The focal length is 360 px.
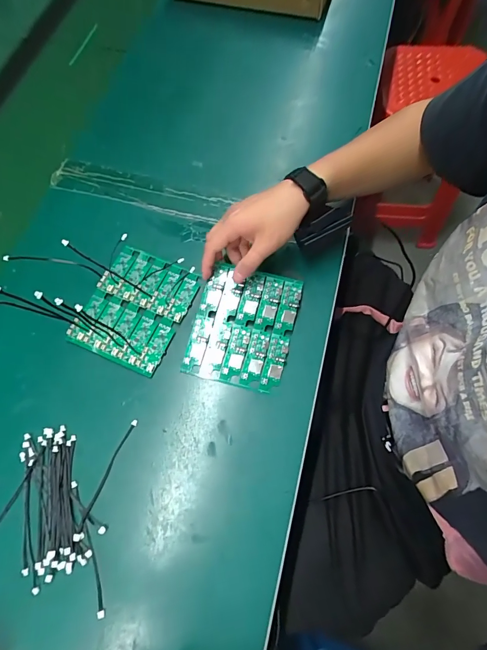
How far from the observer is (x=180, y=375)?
435 mm

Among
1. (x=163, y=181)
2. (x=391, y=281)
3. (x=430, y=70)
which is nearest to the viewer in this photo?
(x=163, y=181)

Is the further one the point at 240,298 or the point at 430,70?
the point at 430,70

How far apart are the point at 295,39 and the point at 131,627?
3.572ft

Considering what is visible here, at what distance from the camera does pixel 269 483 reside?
403 millimetres

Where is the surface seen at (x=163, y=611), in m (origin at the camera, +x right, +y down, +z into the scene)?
(-0.079, 0.283, 0.357)

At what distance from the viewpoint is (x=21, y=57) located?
0.645 meters

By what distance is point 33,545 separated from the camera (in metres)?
0.372

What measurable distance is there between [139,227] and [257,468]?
13.95 inches

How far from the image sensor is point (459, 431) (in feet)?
0.994

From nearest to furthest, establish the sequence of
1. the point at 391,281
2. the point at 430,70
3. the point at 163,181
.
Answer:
the point at 163,181
the point at 391,281
the point at 430,70

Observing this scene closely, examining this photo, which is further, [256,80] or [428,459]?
[256,80]

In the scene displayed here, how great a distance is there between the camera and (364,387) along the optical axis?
0.515m

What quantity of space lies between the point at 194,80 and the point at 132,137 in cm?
21.1

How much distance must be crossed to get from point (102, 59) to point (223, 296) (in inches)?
23.23

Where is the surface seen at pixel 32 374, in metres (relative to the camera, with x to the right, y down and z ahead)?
(-0.258, 0.060, 0.440)

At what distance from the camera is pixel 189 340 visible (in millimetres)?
447

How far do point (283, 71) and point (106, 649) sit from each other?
1160mm

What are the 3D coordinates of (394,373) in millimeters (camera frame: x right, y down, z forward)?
(171, 55, 408)

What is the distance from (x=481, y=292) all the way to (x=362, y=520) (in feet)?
1.094

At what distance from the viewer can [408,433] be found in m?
0.388

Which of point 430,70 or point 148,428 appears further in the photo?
point 430,70

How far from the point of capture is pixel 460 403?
0.301 metres
